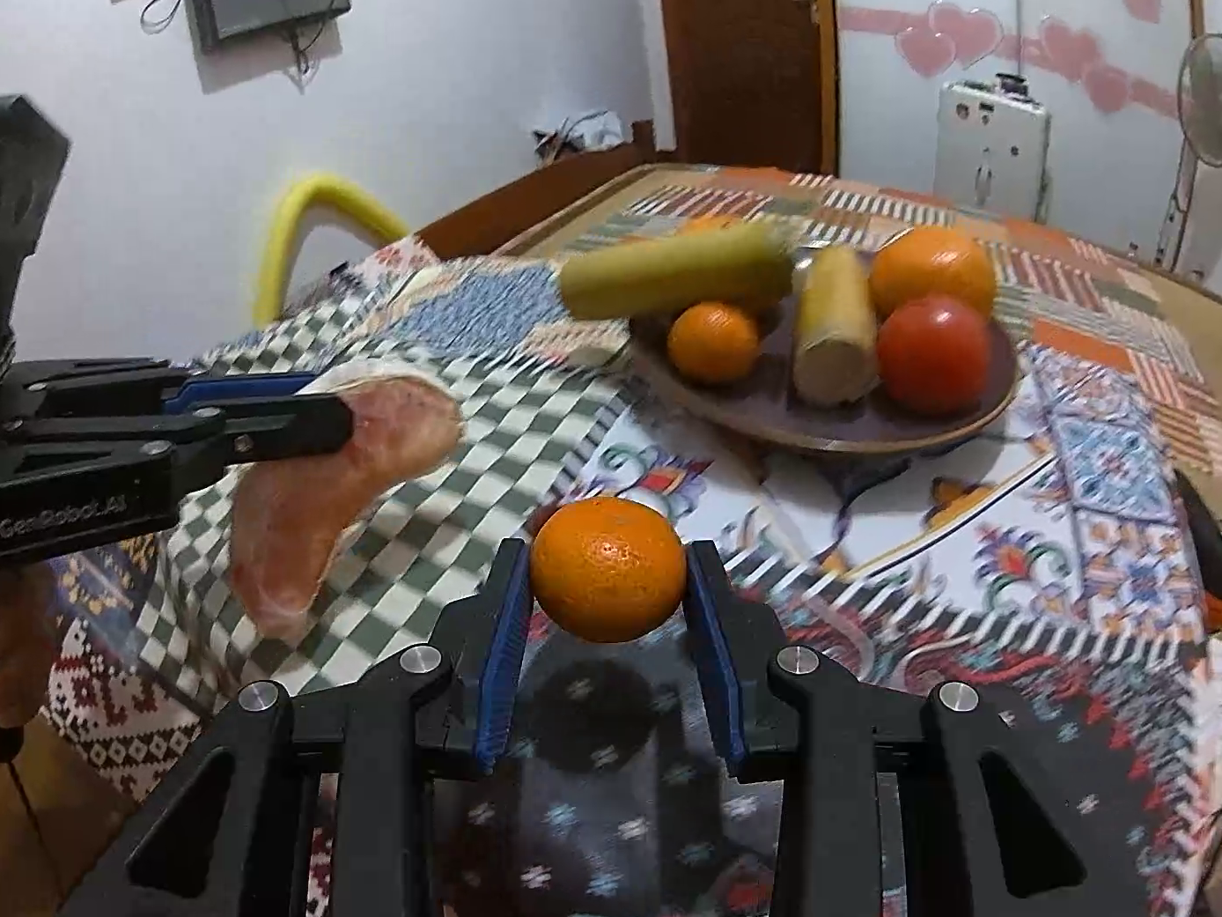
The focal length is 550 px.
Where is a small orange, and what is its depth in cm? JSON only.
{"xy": [606, 563], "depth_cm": 10.4}
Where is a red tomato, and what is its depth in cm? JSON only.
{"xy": [933, 344], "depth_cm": 17.7}
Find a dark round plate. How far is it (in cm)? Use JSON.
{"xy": [747, 400], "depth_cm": 22.1}
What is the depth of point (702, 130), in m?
2.523
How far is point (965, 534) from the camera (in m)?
0.164
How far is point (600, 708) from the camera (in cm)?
13.7
